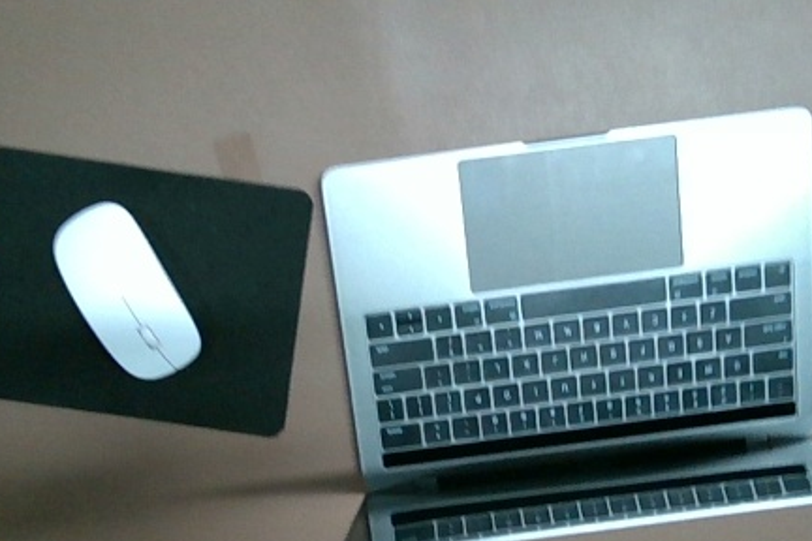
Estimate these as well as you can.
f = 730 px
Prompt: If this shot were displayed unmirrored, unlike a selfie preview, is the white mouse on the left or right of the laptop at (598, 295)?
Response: left

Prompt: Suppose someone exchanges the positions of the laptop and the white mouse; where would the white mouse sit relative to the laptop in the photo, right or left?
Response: right

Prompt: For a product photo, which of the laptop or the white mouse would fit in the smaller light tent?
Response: the white mouse

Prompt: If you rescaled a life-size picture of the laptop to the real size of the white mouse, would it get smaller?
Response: yes

